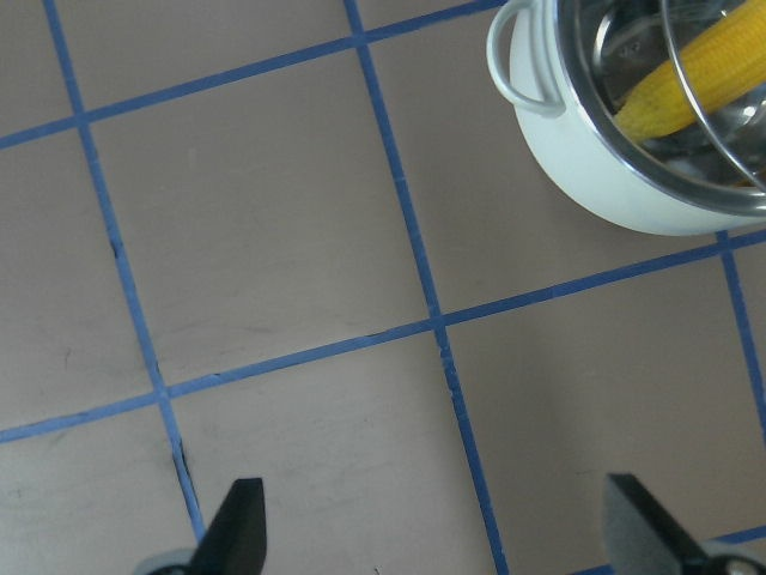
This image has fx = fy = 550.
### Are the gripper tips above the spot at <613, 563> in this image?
Yes.

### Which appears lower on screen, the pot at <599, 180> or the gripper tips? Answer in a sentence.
In the 2D image, the gripper tips appear lower than the pot at <599, 180>.

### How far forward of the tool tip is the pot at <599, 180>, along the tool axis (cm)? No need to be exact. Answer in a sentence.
The axial distance from the jaws to the pot at <599, 180> is 21 centimetres.

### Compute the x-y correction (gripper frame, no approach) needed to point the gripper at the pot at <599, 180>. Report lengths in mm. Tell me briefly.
Go 126 millimetres right and 107 millimetres up.

